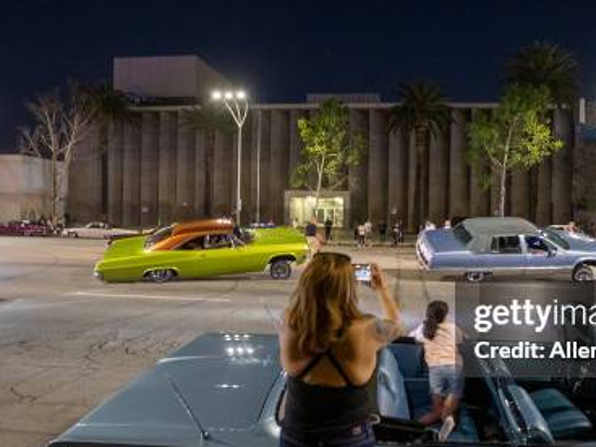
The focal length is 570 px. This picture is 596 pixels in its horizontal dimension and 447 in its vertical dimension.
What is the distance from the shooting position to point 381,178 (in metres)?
53.3

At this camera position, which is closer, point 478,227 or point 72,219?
point 478,227

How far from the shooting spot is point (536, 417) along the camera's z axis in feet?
9.88

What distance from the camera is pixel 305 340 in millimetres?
2390

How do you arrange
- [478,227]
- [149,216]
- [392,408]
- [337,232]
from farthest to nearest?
[149,216] > [337,232] > [478,227] > [392,408]

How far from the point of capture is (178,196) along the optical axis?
2262 inches

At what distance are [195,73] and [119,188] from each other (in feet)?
51.1

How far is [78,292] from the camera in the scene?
13541 mm

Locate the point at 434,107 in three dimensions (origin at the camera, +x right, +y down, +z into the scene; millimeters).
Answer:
(11404, -9645, 46767)

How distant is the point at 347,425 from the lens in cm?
232

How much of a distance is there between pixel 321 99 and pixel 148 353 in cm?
5742

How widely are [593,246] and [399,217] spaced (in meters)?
37.2

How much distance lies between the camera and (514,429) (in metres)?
2.91

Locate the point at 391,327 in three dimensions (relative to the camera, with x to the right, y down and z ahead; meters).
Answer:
(0.42, 0.47, 2.55)

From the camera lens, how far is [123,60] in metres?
66.4

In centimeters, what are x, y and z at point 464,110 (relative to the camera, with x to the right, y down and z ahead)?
(1549, -1051, 5212)

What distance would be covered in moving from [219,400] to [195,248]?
38.7ft

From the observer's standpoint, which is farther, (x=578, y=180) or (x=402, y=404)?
(x=578, y=180)

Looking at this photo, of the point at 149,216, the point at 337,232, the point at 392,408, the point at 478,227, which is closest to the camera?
the point at 392,408

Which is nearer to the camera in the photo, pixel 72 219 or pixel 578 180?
pixel 578 180

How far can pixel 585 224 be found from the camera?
48.8m

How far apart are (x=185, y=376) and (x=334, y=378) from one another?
1639 millimetres

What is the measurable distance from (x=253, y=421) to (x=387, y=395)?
86 cm
